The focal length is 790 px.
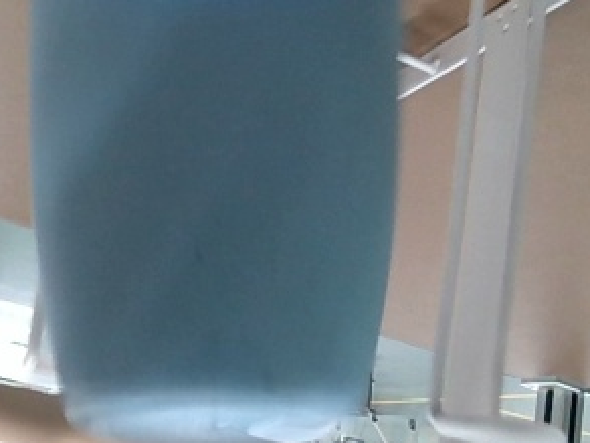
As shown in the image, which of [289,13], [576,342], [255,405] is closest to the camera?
[255,405]

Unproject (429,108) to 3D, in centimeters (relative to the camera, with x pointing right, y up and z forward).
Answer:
(5.7, 4.8, 35.0)

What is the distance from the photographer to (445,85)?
13.00 inches

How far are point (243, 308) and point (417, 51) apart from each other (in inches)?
7.44

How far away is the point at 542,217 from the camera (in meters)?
0.449

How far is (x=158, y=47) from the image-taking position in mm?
162

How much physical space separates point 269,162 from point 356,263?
28mm

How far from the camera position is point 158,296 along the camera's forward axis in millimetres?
150

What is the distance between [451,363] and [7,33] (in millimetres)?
249

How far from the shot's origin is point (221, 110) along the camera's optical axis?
0.159 meters

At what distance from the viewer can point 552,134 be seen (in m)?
0.360

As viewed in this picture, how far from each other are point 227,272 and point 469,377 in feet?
0.224

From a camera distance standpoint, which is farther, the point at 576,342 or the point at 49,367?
the point at 576,342

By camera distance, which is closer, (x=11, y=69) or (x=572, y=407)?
(x=11, y=69)

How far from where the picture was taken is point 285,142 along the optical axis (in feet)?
0.525

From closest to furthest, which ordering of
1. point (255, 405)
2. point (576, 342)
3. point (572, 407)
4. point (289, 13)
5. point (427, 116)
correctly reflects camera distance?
1. point (255, 405)
2. point (289, 13)
3. point (427, 116)
4. point (576, 342)
5. point (572, 407)

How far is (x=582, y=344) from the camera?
2.345 ft

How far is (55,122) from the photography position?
0.547 feet

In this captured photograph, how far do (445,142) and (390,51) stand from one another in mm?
199

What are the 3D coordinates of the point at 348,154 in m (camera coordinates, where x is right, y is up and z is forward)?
(0.011, 0.013, 0.166)

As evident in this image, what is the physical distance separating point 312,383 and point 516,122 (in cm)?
13.0

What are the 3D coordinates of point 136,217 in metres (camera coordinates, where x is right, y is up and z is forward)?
(-0.031, 0.001, 0.154)
